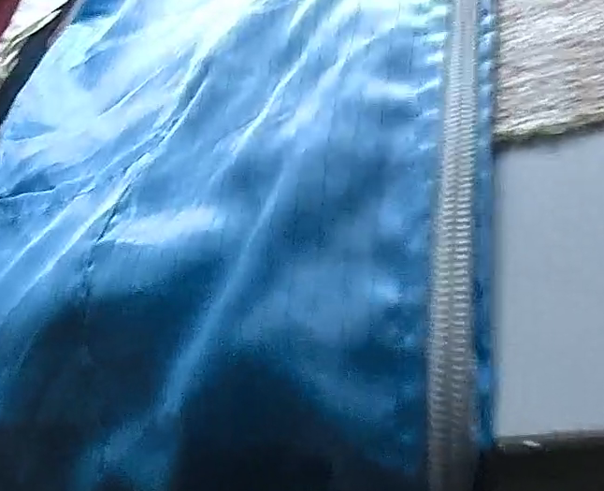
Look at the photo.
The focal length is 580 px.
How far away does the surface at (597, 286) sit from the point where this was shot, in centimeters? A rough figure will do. Maybe 10 cm.
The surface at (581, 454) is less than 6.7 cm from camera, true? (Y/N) N
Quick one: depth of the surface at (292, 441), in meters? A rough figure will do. The surface at (292, 441) sits about 0.11 m away.
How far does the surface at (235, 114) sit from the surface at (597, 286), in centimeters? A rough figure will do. Around 11 cm, point to point.
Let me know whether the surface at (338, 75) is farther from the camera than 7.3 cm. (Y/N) Y
